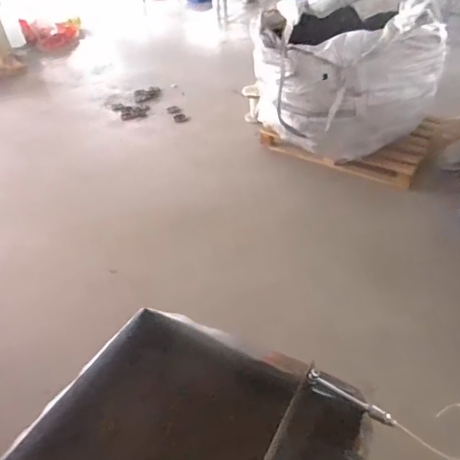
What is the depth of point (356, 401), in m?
0.79
